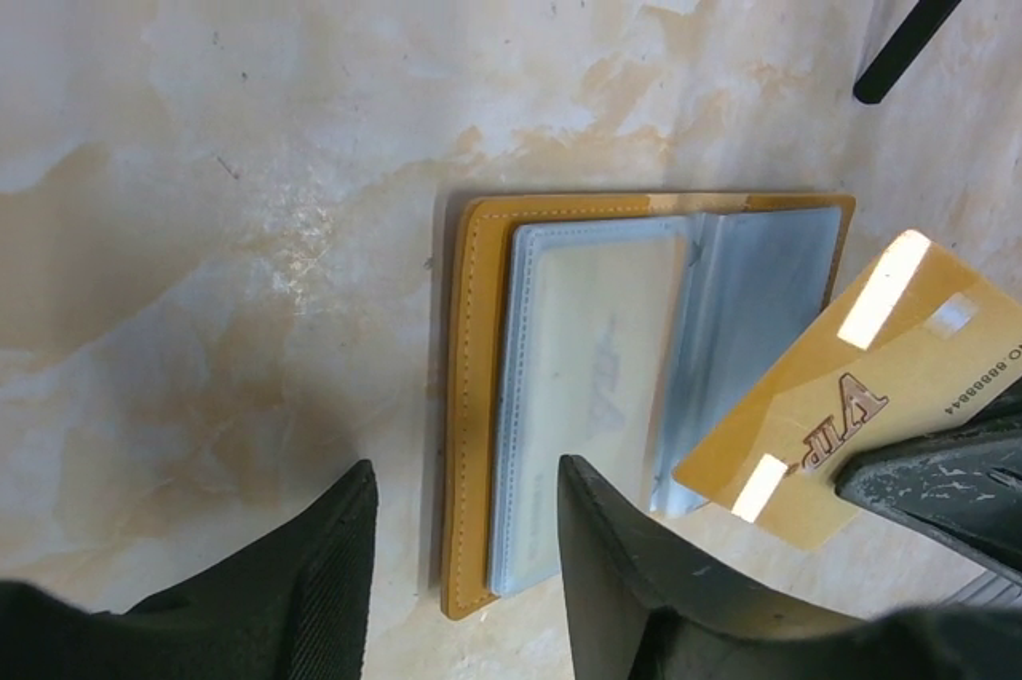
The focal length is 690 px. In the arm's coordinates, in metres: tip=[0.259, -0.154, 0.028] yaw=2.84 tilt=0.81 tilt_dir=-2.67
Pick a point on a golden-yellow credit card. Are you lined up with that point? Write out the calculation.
Golden-yellow credit card: at (923, 342)
Going straight down, the gripper lands at: (437, 452)
Gap right in the image ~ 0.106 m
Gap up in the image ~ 0.022 m
Image right, in the arm's axes = (cos(yaw), sin(yaw)) = (cos(2.84), sin(2.84)) = (-0.955, 0.297)
Image up, in the arm's axes = (-sin(yaw), cos(yaw)) = (-0.297, -0.955)
Move = gap right * image right + gap up * image up = 0.106 * (-0.955, 0.297) + 0.022 * (-0.297, -0.955) = (-0.108, 0.010) m
Target = tip + move = (0.259, -0.154) + (-0.108, 0.010) = (0.151, -0.144) m
Distance to move = sqrt((-0.108)**2 + 0.010**2) = 0.108 m
Lined up (within 0.02 m)? 0.108 >= 0.02, so no
